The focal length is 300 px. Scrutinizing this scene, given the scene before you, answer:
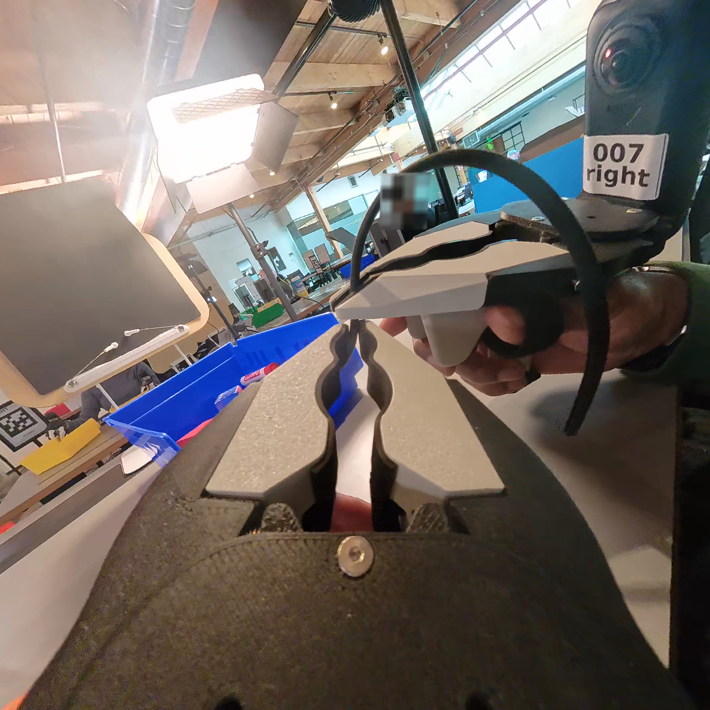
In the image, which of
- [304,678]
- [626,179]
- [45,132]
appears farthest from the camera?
[45,132]

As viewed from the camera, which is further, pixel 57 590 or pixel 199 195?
pixel 199 195

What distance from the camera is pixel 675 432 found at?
6.34 inches

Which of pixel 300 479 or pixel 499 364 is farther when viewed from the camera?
pixel 499 364

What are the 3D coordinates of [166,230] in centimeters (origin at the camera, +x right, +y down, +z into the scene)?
(-310.6, -204.8, 490.2)

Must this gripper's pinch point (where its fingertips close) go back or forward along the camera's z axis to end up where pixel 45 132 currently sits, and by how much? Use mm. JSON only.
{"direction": "forward", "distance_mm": 2996}

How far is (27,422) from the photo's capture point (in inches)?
82.87

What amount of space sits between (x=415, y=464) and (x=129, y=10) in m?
4.098

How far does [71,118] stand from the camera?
3.097 metres

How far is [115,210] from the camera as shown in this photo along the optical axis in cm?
62.1

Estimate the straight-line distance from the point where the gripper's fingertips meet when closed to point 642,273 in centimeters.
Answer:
17.2

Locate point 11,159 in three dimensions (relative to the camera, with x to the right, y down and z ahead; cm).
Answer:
(-359.2, -204.4, 311.6)

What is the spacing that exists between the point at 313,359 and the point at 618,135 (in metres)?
0.176

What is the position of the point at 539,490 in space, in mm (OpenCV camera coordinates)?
(40, 29, 64)

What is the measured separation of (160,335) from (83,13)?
360.3cm

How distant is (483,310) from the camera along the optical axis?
0.144 m

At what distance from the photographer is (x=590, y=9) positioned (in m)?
4.268

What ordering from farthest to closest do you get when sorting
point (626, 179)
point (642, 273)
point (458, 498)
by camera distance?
point (642, 273), point (626, 179), point (458, 498)

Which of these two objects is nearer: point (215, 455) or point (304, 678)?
point (304, 678)

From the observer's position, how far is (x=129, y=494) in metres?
0.404

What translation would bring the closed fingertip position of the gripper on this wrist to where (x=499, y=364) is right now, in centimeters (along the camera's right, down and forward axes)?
(8.9, 2.3, 3.3)

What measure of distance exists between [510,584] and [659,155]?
0.608 ft

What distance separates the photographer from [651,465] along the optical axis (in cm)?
15.3

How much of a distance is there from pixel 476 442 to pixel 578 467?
141mm

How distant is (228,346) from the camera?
0.538m

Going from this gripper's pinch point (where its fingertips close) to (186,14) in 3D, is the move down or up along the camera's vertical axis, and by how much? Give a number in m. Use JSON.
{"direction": "up", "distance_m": 2.074}

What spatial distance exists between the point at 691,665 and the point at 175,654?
0.531 ft
